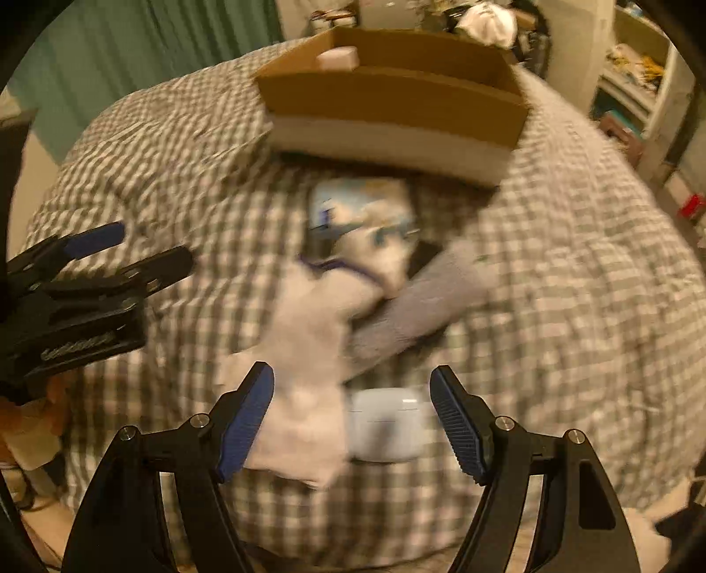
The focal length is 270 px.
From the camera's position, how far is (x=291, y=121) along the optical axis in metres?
0.19

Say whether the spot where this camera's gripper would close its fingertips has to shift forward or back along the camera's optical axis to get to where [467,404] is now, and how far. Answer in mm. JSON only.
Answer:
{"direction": "back", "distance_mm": 45}

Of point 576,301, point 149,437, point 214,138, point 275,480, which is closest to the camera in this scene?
point 149,437

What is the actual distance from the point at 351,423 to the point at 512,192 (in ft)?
0.80

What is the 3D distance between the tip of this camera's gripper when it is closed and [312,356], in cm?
2.2

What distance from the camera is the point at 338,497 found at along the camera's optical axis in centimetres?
14.5

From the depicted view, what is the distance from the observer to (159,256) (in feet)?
0.37

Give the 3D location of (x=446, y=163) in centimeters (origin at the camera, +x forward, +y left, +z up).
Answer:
(19.2, -7.5, 10.7)

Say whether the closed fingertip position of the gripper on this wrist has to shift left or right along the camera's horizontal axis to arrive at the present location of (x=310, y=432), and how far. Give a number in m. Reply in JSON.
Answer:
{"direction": "left", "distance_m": 0.024}

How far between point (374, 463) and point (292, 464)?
0.06 meters

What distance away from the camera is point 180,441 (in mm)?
62

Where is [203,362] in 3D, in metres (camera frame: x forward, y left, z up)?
(0.168, 0.106, -0.048)

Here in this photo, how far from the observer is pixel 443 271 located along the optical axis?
135 millimetres

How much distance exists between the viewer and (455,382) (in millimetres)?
98

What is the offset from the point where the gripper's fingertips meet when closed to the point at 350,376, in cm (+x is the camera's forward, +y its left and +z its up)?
(3.1, 0.3, -1.2)

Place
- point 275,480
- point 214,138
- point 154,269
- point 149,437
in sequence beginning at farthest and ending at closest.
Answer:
point 214,138, point 275,480, point 154,269, point 149,437

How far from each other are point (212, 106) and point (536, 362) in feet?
1.76

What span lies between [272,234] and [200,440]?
6.76 inches

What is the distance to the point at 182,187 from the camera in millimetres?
248

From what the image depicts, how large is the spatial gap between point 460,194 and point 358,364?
0.581ft

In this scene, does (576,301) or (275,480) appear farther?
(576,301)

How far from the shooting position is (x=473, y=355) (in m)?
0.17

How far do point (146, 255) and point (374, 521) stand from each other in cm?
33.1

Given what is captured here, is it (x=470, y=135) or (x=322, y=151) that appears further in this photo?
(x=322, y=151)

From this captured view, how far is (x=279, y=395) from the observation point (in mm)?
129

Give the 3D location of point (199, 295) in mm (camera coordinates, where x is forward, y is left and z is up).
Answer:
(192, 122, 1)

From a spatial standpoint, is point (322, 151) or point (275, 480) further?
point (322, 151)
